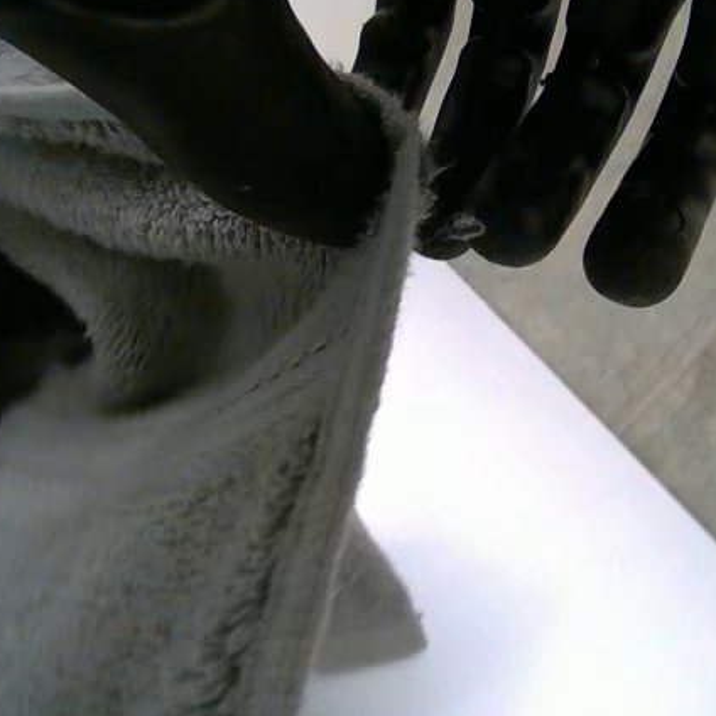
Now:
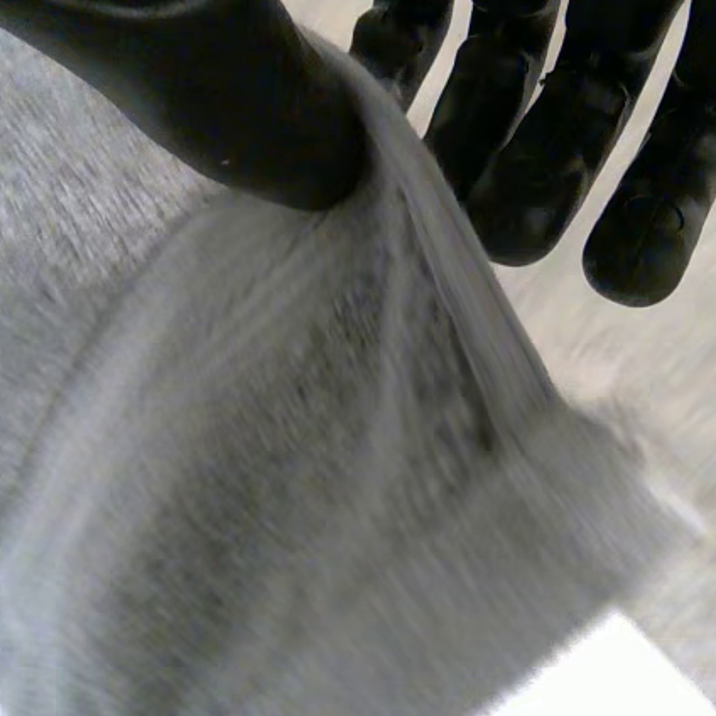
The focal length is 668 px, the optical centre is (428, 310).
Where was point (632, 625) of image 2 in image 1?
out of view
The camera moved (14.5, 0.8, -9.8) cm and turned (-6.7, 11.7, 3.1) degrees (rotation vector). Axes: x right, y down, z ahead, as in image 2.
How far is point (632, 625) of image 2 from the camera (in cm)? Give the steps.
Same point in image 1: out of view, so can't triangulate
Depth ≈ 63.8 cm
